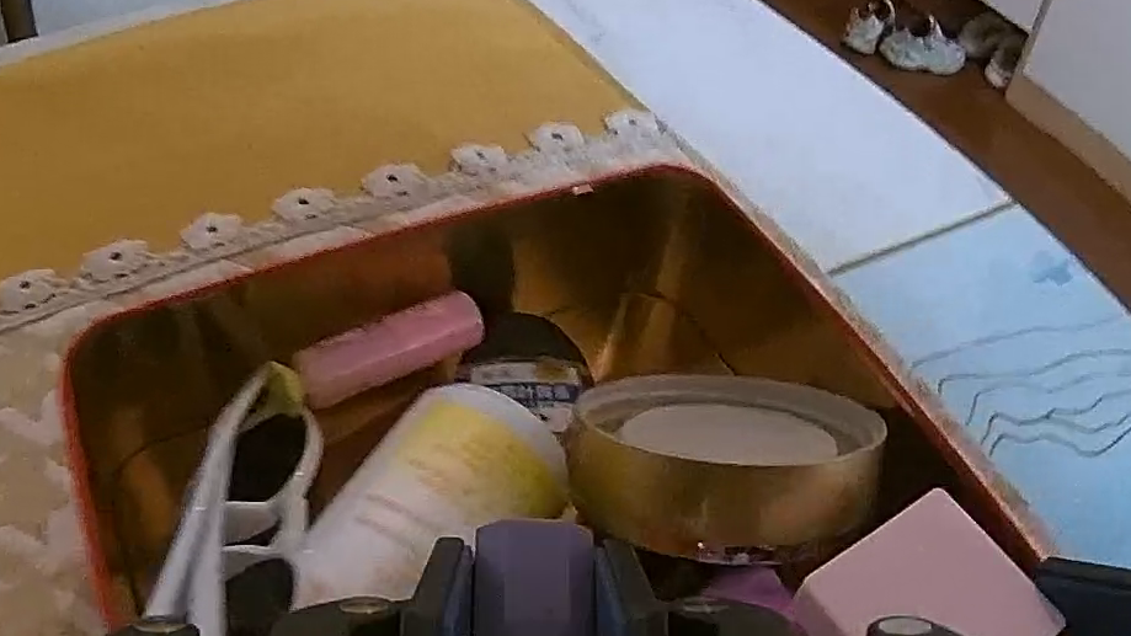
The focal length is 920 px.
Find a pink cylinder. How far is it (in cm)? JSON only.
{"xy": [390, 349], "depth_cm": 24.3}
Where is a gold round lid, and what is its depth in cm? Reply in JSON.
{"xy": [726, 463], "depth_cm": 18.2}
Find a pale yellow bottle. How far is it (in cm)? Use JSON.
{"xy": [437, 492], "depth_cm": 19.4}
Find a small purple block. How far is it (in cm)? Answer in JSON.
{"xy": [533, 609], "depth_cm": 12.8}
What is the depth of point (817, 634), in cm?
16.4
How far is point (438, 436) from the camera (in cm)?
20.5
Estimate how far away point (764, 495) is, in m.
0.18
